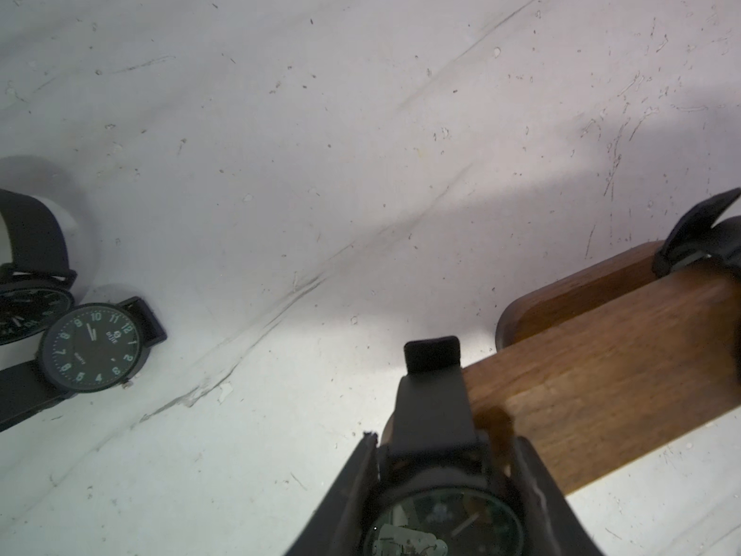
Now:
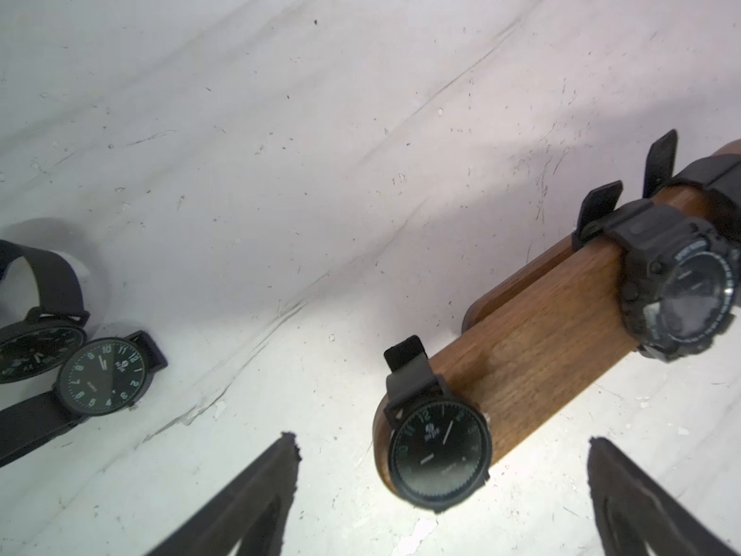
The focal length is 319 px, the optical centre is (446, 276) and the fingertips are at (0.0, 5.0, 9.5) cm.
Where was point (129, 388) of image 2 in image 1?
[122, 363]
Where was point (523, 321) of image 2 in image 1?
[607, 348]
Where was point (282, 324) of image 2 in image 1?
[298, 300]
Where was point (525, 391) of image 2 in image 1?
[588, 438]
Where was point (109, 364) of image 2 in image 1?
[99, 334]
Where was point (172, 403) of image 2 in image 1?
[172, 381]
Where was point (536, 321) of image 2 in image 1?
[623, 352]
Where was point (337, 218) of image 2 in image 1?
[366, 178]
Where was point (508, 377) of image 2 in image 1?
[571, 416]
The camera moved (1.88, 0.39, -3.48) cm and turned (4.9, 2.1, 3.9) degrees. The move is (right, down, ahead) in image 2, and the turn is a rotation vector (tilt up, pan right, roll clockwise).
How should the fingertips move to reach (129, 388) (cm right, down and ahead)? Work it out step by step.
Match in image 1: (122, 363)
Lens distortion: small
With the camera's turn undone = (122, 363) rotated by (-4.9, -2.1, -3.9) degrees = (95, 421)
Disparity in x = 95 - 129 = -34 px
Pixels from centre = 95 - 446 = -351 px
Depth = (focal length × move right - pixels from centre × move ahead) / disparity = (319 × 1.88 - (-351) × (-3.48)) / (-34) = (599.72 - 1221.48) / (-34) = -621.76 / (-34) = 18.3 cm
Right of the camera ≈ -18.2 cm
Down from the camera ≈ 6.0 cm
Offset = (right, down, depth) - fingertips = (-18.2, 6.0, 18.3) - (0.0, 5.0, 9.5) = (-18.2, 1.0, 8.8) cm
Between the fingers? no
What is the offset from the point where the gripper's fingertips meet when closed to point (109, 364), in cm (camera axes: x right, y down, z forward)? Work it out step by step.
Match in image 1: (99, 334)
Lens distortion: small
With the camera's turn undone = (99, 334) rotated by (-4.9, -2.1, -3.9) degrees = (70, 392)
Disparity in x = 70 - 109 = -39 px
Pixels from centre = 70 - 446 = -376 px
Depth = (focal length × move right - pixels from centre × move ahead) / disparity = (319 × 1.88 - (-376) × (-3.48)) / (-39) = (599.72 - 1308.48) / (-39) = -708.76 / (-39) = 18.2 cm
Right of the camera ≈ -19.2 cm
Down from the camera ≈ 4.7 cm
Offset = (right, down, depth) - fingertips = (-19.2, 4.7, 18.2) - (0.0, 5.0, 9.5) = (-19.2, -0.3, 8.7) cm
Between the fingers? no
